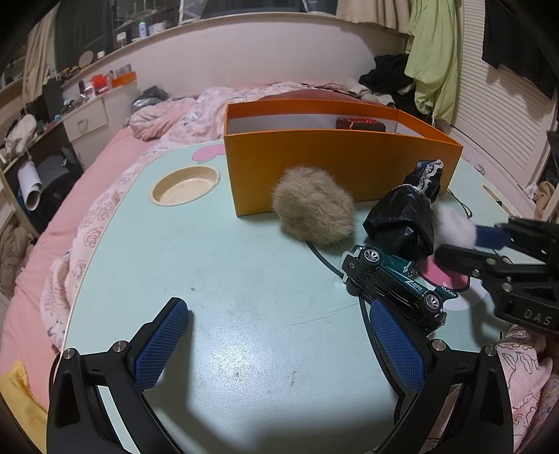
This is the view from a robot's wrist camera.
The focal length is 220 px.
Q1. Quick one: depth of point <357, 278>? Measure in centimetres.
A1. 11.1 centimetres

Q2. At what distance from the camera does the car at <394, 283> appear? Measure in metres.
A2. 0.094 metres

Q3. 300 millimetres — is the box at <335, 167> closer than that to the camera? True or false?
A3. True

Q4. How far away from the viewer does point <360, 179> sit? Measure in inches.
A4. 6.3 inches

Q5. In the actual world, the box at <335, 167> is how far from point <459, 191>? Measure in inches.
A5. 8.4 inches

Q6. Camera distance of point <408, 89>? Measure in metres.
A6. 0.846 metres

